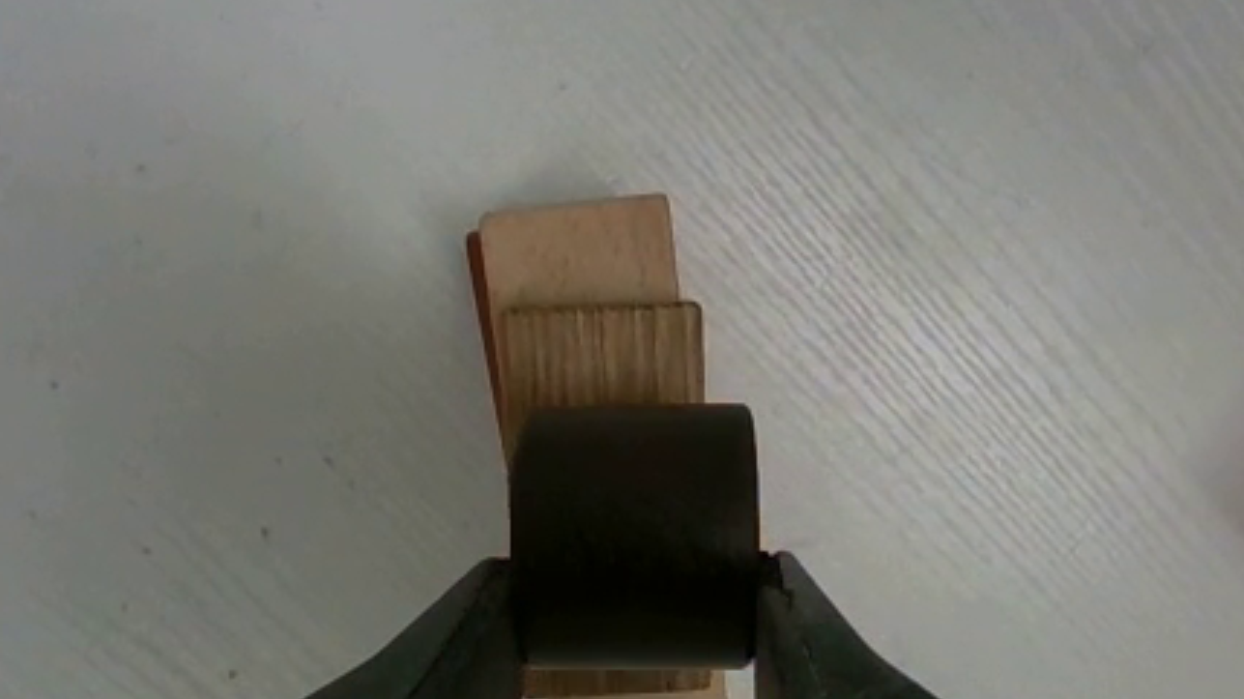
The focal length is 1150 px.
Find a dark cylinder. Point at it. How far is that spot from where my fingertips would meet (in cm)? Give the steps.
Where the fingertips would meet: at (641, 571), depth ~ 14.9 cm
Dark cylinder: at (633, 500), depth ~ 14.1 cm
Forward = object depth - fingertip depth = 14.1 - 14.9 = -0.8 cm
Right of the fingertips ~ -0.1 cm
Down from the fingertips ~ -1.0 cm
Straight-line distance = sqrt(forward**2 + right**2 + down**2) = sqrt((-0.8)**2 + (-0.1)**2 + (-1.0)**2) = 1.3 cm
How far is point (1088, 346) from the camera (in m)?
0.218
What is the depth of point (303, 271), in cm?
20.3
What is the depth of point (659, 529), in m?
0.140
